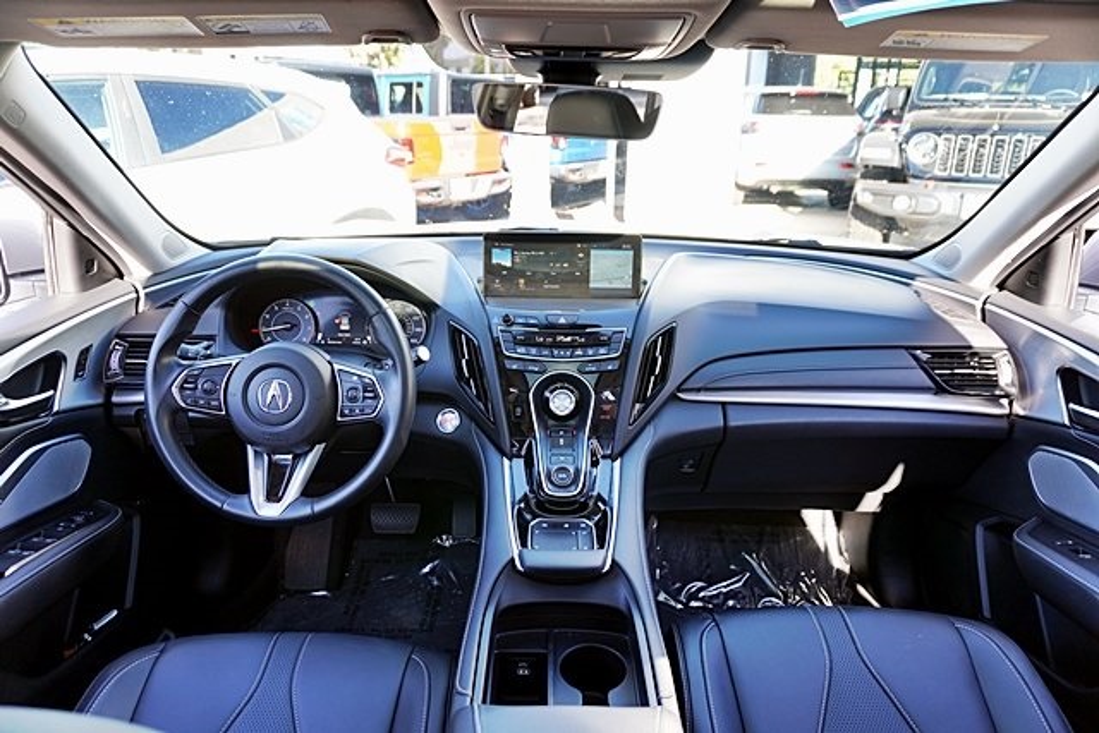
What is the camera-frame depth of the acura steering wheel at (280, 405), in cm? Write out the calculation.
Edges: (143, 390), (416, 390)
Physical span parallel to the image plane: about 38.2 cm
Span in pixels = 416 - 143 = 273 px
Focal length: about 730 px
Distance from the camera = focal length * physical span / span in pixels = 730 * 38.2 / 273 = 102.1 cm
